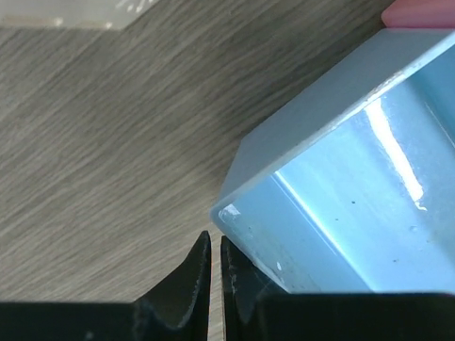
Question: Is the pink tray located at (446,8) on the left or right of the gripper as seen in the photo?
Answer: right

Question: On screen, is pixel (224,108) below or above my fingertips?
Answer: above

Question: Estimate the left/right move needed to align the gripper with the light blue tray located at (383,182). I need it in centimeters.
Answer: right 7.1 centimeters

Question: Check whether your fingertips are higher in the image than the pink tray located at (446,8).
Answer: no

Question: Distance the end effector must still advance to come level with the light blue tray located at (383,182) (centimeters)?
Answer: roughly 2.3 centimeters

